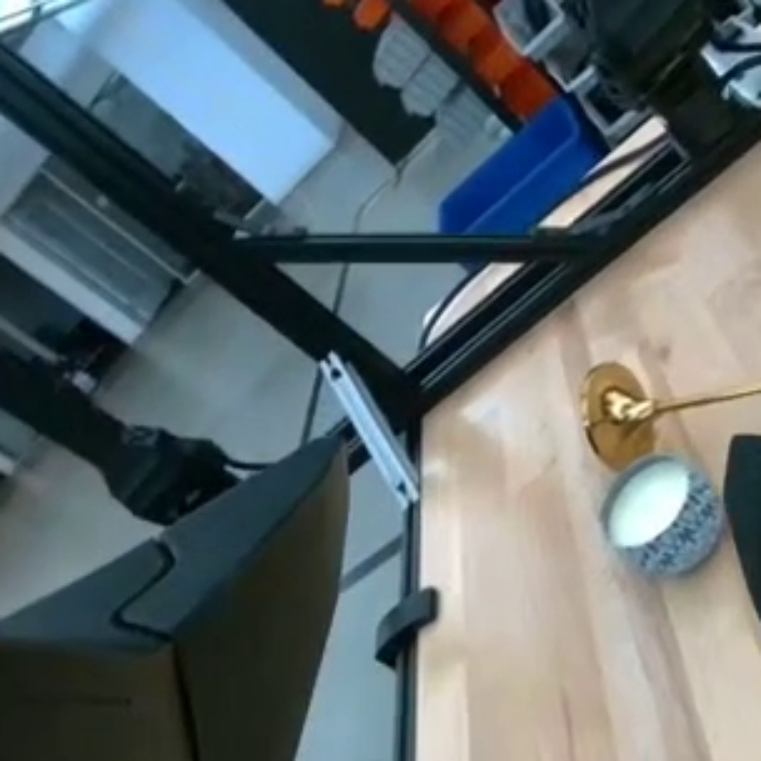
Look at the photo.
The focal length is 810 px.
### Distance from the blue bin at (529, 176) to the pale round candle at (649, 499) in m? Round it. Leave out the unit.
1.9

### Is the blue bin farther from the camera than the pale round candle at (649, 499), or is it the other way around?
blue bin

